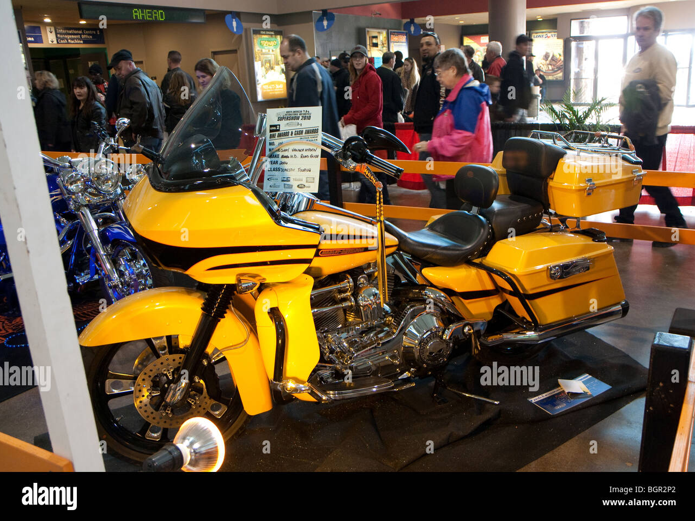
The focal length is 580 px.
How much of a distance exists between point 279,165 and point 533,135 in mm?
2053

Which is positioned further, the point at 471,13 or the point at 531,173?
the point at 471,13

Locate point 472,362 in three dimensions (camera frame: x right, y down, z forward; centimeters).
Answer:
(74, 61, 344)

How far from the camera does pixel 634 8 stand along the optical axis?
16.5 meters

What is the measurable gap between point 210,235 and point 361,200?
4406 mm

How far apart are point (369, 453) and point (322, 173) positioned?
3.12 m

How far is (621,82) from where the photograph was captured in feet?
18.1

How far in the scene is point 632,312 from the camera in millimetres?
3991

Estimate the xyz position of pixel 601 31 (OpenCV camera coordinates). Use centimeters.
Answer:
(768, -693, 1753)

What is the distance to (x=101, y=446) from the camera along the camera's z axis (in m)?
2.53

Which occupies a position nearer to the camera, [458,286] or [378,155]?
[458,286]

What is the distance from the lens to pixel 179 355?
249 centimetres

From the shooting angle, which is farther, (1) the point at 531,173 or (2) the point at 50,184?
(2) the point at 50,184

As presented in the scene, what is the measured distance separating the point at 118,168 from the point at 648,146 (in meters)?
4.54

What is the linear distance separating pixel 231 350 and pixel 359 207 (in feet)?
9.56

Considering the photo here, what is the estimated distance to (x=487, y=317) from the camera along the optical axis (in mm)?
3071

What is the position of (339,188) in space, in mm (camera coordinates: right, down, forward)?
(-65, -576, 4629)

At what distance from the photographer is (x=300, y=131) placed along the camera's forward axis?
277cm

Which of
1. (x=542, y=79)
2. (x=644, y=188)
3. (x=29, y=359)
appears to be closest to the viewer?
(x=29, y=359)

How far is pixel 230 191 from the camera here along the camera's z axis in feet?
7.38

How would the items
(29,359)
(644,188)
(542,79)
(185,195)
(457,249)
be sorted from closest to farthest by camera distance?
(185,195)
(457,249)
(29,359)
(644,188)
(542,79)

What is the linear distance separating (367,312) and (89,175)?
2.19 meters

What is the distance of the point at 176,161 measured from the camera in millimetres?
2334
